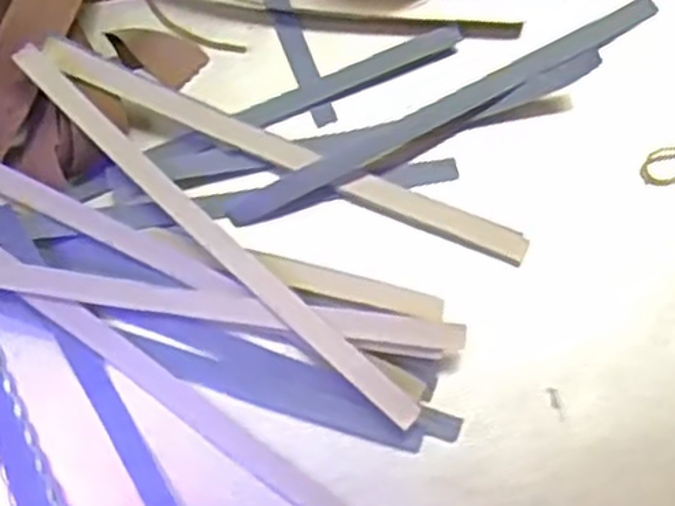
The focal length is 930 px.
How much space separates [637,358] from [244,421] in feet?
0.42

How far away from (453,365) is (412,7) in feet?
0.44

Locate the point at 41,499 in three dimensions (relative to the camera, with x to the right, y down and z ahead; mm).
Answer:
(-90, 75, 281)

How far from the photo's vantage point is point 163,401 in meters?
0.30

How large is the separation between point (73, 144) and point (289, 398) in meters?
0.11

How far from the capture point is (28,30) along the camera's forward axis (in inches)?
12.05

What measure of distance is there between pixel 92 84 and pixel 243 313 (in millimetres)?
92

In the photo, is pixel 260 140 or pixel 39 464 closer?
pixel 39 464

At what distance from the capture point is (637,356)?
11.92 inches

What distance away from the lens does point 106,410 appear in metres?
0.30

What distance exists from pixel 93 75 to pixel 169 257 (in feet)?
0.22

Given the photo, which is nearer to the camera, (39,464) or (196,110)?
(39,464)

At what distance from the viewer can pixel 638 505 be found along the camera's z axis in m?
0.29

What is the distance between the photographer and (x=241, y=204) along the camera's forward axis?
314mm

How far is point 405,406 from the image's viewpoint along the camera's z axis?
28.7cm

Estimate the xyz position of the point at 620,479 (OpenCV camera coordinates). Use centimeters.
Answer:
(8.8, 7.1, 29.0)

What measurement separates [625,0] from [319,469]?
7.92 inches

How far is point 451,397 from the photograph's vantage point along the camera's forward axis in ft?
0.99

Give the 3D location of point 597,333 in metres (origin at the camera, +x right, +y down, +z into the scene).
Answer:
(0.086, 0.026, 0.306)

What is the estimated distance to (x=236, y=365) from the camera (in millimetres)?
302
